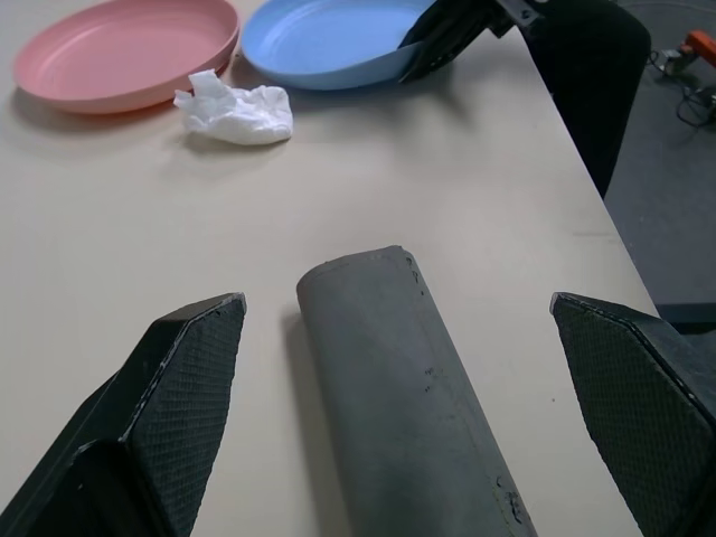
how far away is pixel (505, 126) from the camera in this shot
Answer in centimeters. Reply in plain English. Pixel (505, 126) sits 30.6 centimeters from the camera.
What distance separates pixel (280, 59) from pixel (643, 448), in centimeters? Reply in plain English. A string stretched from pixel (280, 59) to pixel (643, 448) would measure 39.0 centimeters.
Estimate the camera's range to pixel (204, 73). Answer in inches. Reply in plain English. The range from the camera to pixel (204, 73) is 11.9 inches.
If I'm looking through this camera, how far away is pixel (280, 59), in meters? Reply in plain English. Looking through the camera, pixel (280, 59) is about 0.379 meters away.
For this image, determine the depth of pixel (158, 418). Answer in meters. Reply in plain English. The camera is separated from pixel (158, 418) by 0.062 meters.
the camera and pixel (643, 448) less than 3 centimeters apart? Nope.
